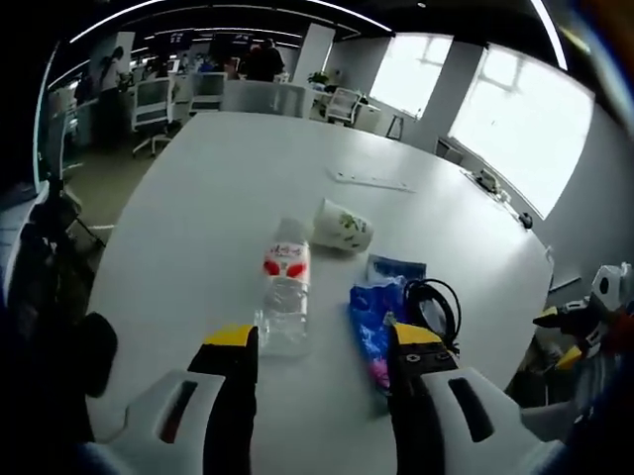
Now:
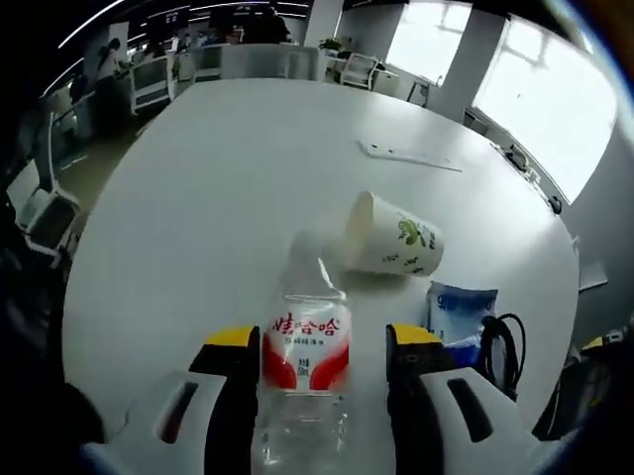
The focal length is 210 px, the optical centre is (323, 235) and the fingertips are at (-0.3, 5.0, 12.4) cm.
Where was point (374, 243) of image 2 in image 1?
[324, 227]
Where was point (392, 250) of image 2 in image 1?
[336, 231]
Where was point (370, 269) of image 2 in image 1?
[323, 243]
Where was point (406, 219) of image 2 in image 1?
[346, 214]
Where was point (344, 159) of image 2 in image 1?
[316, 183]
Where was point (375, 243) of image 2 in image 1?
[325, 227]
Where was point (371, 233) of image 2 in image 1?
[322, 220]
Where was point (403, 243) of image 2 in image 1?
[343, 227]
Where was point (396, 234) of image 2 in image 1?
[338, 221]
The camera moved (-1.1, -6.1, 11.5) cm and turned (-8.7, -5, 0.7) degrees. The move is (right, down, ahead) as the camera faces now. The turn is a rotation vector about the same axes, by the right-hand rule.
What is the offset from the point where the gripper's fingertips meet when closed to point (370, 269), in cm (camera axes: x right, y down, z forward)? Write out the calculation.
Match in image 1: (323, 243)
Lens distortion: small
Corrected for the turn = (323, 243) rotated by (8.7, 5, -0.7) degrees = (341, 211)
Disparity in y = 211 - 269 = -58 px
Pixels from centre = 211 - 235 = -24 px
Depth = (focal length * move down - pixels from centre * move ahead) / disparity = (210 * (-6.1) - (-24) * 11.5) / (-58) = (-1281 - (-276)) / (-58) = -1005 / (-58) = 17.3 cm
Right of the camera ~ 4.0 cm
Down from the camera ~ 2.9 cm
Offset = (right, down, depth) - fingertips = (4.0, 2.9, 17.3) - (-0.3, 5.0, 12.4) = (4.3, -2.1, 4.9) cm
Between the fingers? no
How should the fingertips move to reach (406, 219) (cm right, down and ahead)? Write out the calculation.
Match in image 1: (346, 214)
Lens distortion: too large to triangulate
Depth by eye ~ 15.9 cm
Right of the camera ~ 6.7 cm
Down from the camera ~ -1.3 cm
Offset = (right, down, depth) - fingertips = (6.7, -1.3, 15.9) - (-0.3, 5.0, 12.4) = (7.0, -6.3, 3.5) cm
Between the fingers? no
